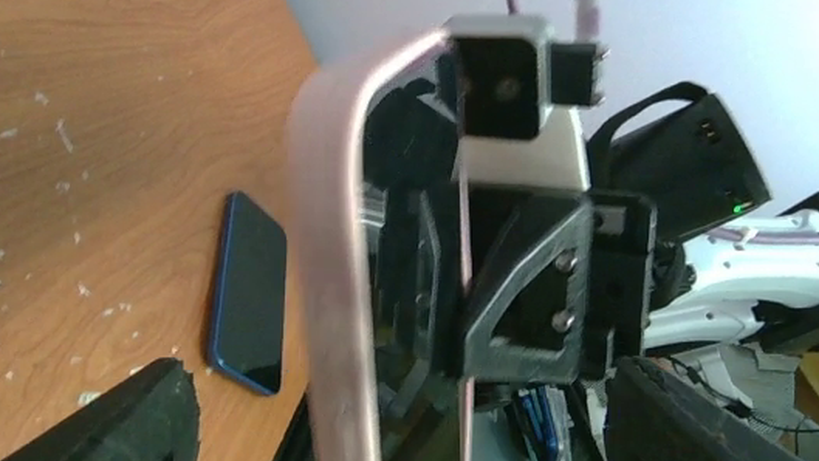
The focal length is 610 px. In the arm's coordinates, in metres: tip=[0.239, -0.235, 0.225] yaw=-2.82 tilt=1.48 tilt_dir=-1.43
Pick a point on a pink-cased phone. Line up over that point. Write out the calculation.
Pink-cased phone: at (327, 237)
Spot straight below the gripper: (350, 411)
Offset right in the image: about -0.026 m
Offset up in the image: about 0.012 m
Image right, in the arm's axes = (cos(yaw), sin(yaw)) = (cos(-2.82), sin(-2.82)) = (-0.949, -0.316)
Image up, in the arm's axes = (-sin(yaw), cos(yaw)) = (0.316, -0.949)
Move = offset right * image right + offset up * image up = -0.026 * (-0.949, -0.316) + 0.012 * (0.316, -0.949) = (0.028, -0.003) m
Goal = tip + move = (0.239, -0.235) + (0.028, -0.003) = (0.267, -0.238) m
Distance to move = sqrt(0.028^2 + (-0.003)^2) = 0.028 m
Lined up before moving (within 0.02 m)? 0.028 >= 0.02, so no
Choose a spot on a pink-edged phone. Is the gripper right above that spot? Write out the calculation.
Pink-edged phone: at (347, 140)
Spot straight below the gripper: (350, 411)
Offset right in the image: about -0.035 m
Offset up in the image: about 0.017 m
Image right, in the arm's axes = (cos(yaw), sin(yaw)) = (cos(-2.82), sin(-2.82)) = (-0.949, -0.316)
Image up, in the arm's axes = (-sin(yaw), cos(yaw)) = (0.316, -0.949)
Move = offset right * image right + offset up * image up = -0.035 * (-0.949, -0.316) + 0.017 * (0.316, -0.949) = (0.039, -0.005) m
Goal = tip + move = (0.239, -0.235) + (0.039, -0.005) = (0.278, -0.240) m
Distance to move = sqrt(0.039^2 + (-0.005)^2) = 0.039 m
Lined up (within 0.02 m)? 0.039 >= 0.02, so no
